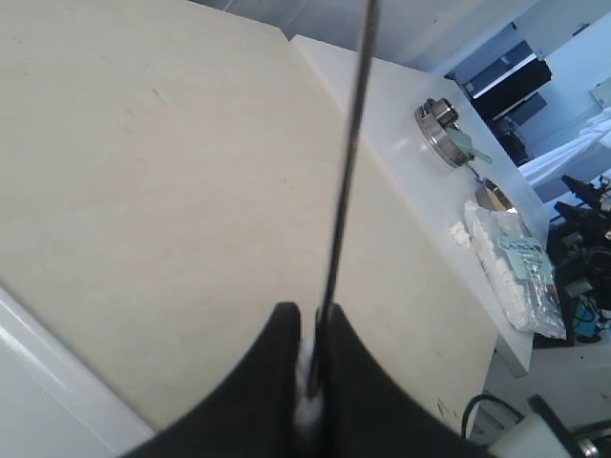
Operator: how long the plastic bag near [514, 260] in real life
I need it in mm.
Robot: 274 mm.
